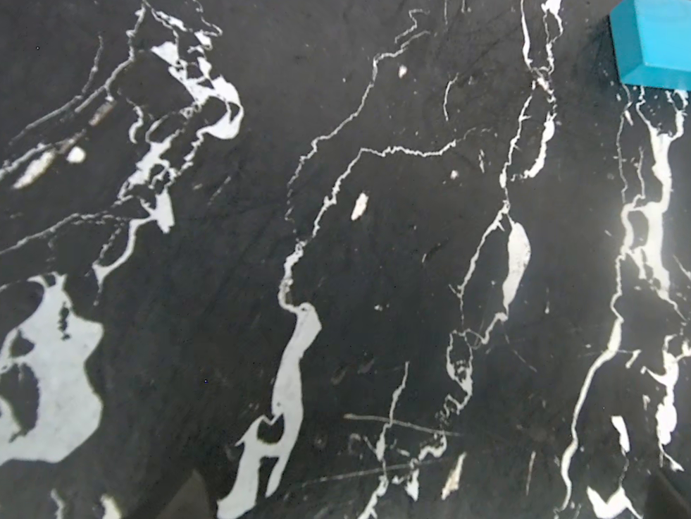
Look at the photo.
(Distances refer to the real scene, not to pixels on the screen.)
From pixel <463, 324> to pixel <555, 157> it is 6.7 cm.
Looking through the camera, pixel <460, 374> is about 14.3 cm away.
The estimated depth of pixel <239, 146> from the camera is 14.2 cm.
The camera is separated from pixel <555, 157> by 15.9 cm.
The distance of pixel <686, 369> from pixel <460, 374> is about 8.8 cm.
